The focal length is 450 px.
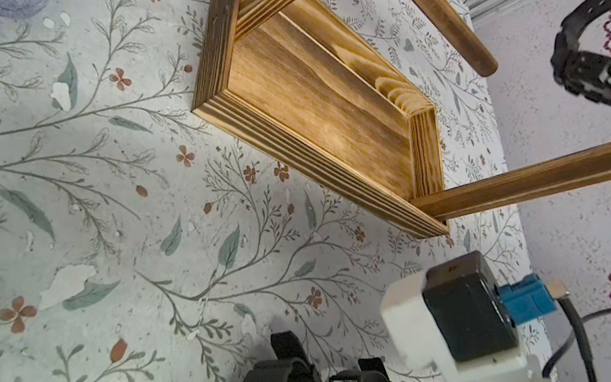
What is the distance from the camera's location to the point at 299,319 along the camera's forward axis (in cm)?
32.6

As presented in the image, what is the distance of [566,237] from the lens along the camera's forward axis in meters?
0.786

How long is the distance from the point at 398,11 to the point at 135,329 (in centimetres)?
48.5

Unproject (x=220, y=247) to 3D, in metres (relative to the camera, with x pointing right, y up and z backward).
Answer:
(-0.056, -0.034, -0.288)

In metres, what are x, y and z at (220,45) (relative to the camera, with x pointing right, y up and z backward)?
(-0.061, 0.096, -0.305)

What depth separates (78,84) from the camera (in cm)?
24.1

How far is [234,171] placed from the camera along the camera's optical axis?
12.36 inches

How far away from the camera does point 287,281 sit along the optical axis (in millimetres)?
325

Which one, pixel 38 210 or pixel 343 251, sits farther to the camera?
pixel 343 251

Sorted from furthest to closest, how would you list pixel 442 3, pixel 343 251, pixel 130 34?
1. pixel 343 251
2. pixel 442 3
3. pixel 130 34

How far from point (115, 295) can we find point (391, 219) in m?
0.273

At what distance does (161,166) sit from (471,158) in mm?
469

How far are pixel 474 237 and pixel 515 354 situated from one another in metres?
0.390

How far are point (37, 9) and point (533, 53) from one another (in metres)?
0.856

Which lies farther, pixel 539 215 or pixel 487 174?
pixel 539 215

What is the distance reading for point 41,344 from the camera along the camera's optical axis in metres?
0.202

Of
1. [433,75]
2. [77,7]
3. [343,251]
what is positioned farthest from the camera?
[433,75]

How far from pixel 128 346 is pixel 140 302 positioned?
0.071 feet

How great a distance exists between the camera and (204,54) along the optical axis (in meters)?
0.310

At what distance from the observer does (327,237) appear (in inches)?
14.53

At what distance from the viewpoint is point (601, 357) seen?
0.742 meters

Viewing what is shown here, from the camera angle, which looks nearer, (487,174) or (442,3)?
(442,3)

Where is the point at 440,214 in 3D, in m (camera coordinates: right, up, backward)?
(0.132, -0.021, -0.470)
